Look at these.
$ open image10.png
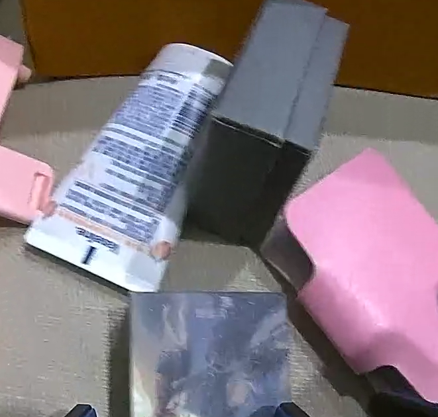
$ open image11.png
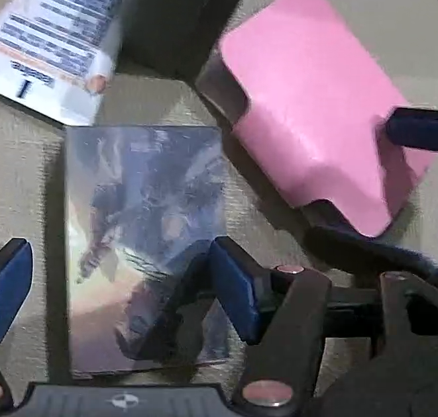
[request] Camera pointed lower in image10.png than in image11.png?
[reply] no
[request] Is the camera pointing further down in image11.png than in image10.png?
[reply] yes
